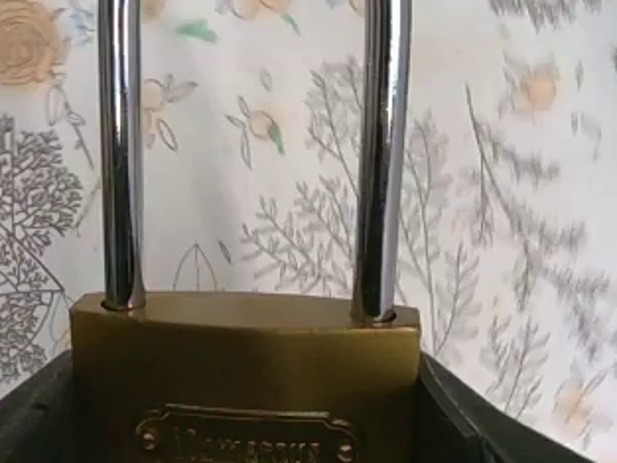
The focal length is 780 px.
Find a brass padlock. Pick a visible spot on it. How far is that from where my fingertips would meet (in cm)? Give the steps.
Where the fingertips would meet: pixel (247, 368), depth ≈ 14.9 cm
Brass padlock: pixel (247, 416), depth ≈ 12.2 cm
Forward = object depth - fingertip depth = 12.2 - 14.9 = -2.7 cm
Right of the fingertips ≈ 0.0 cm
Down from the fingertips ≈ 0.4 cm
Total distance = √(forward² + right² + down²) = √((-2.7)² + 0.0² + 0.4²) = 2.7 cm
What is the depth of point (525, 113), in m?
0.26
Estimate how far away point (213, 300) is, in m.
0.13
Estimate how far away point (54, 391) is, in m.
0.12
